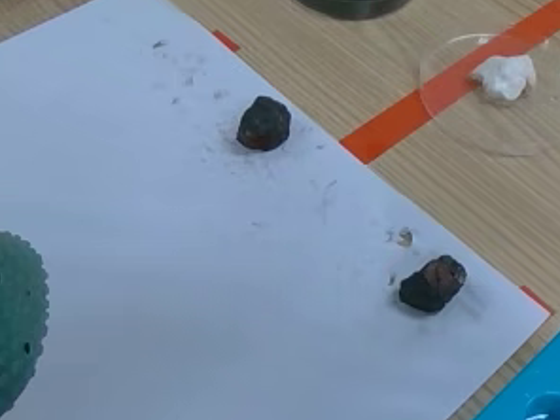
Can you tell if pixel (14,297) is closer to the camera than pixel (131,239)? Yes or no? Yes
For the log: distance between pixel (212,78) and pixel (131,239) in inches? About 4.1 in
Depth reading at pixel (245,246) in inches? About 13.2 in
